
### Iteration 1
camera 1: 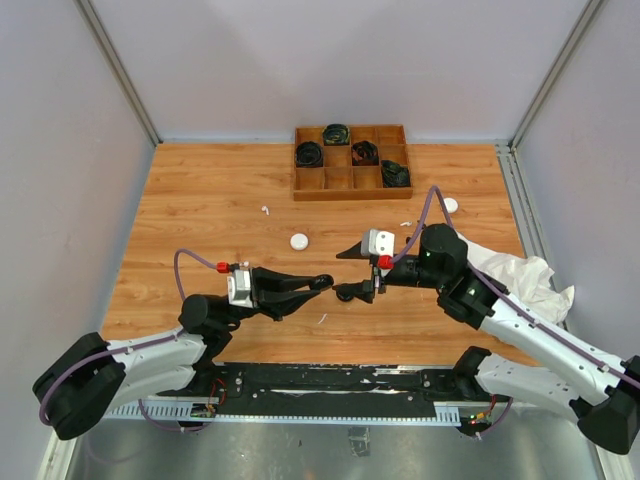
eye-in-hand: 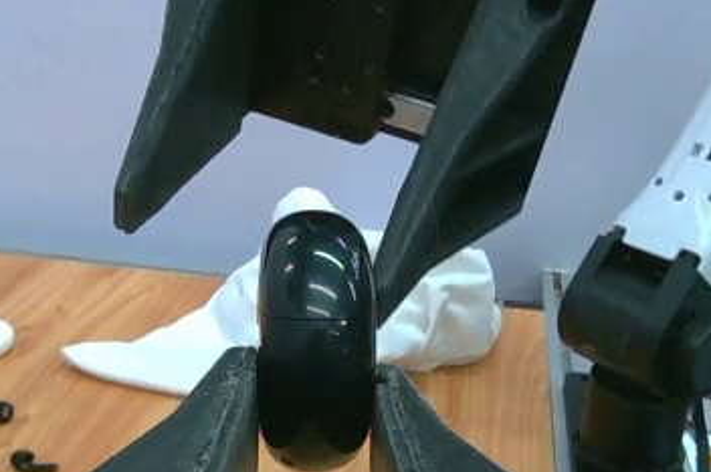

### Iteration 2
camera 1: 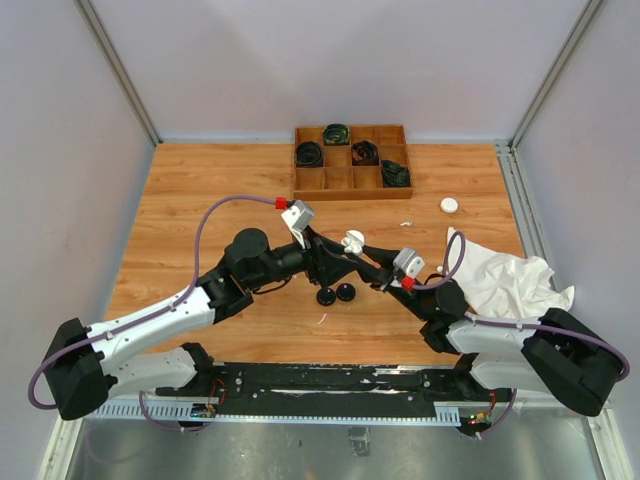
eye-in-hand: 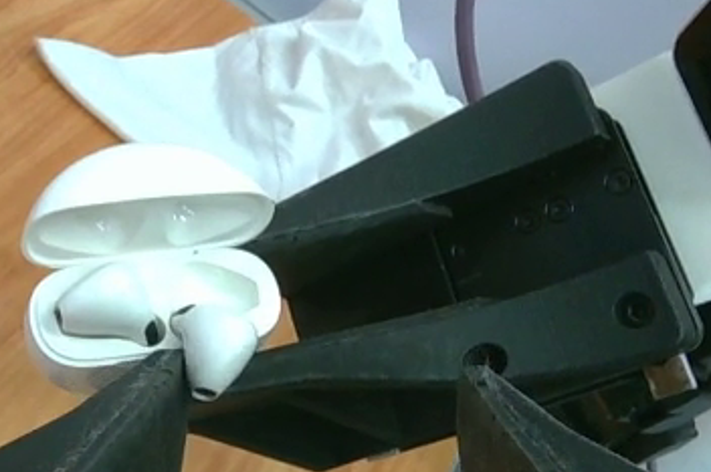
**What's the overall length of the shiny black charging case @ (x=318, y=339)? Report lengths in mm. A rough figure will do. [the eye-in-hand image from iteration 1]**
about 46 millimeters

